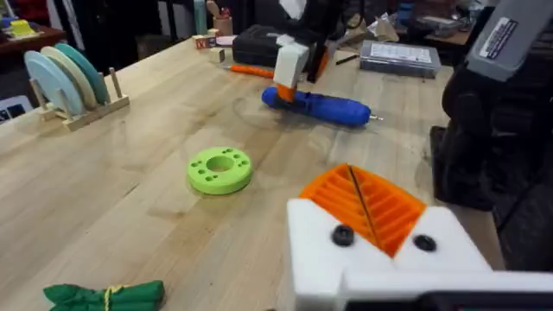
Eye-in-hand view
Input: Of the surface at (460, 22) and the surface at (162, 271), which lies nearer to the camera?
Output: the surface at (162, 271)
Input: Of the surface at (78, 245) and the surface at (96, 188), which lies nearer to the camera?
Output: the surface at (78, 245)
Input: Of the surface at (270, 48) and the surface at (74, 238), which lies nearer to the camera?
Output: the surface at (74, 238)
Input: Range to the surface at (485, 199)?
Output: 16 in
